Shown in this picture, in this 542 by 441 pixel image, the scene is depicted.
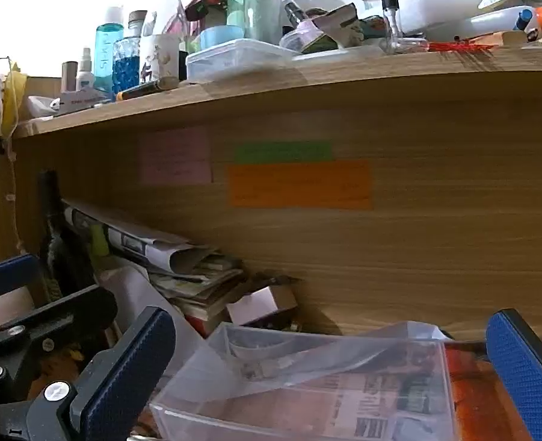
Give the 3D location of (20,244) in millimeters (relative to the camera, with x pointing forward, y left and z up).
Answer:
(461, 376, -37)

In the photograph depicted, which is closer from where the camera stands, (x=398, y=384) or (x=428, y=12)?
(x=428, y=12)

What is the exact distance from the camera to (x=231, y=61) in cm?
23.9

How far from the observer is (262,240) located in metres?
0.537

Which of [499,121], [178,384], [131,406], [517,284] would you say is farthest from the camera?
[517,284]

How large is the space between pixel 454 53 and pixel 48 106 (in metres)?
0.492

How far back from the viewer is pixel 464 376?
0.385 meters

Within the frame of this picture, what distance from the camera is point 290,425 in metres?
0.351

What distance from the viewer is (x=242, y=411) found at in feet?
1.252

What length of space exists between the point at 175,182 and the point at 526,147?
50.5 centimetres

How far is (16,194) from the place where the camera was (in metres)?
0.454

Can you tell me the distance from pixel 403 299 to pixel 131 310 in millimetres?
361

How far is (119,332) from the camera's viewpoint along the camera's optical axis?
445 millimetres

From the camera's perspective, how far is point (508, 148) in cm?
36.3

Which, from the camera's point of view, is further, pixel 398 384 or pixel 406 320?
pixel 406 320

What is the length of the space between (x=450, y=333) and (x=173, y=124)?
0.471 m

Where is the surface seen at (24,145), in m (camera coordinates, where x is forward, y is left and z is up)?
(0.457, 0.372, 0.105)

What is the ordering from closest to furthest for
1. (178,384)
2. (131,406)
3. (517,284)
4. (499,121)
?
(131,406)
(178,384)
(499,121)
(517,284)

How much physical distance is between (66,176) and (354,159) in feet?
1.486

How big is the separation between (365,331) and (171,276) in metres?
0.278

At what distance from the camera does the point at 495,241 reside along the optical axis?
0.394 metres

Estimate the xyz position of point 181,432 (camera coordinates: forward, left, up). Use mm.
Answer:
(290, 87, -189)

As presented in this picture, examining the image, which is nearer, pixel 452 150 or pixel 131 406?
pixel 131 406
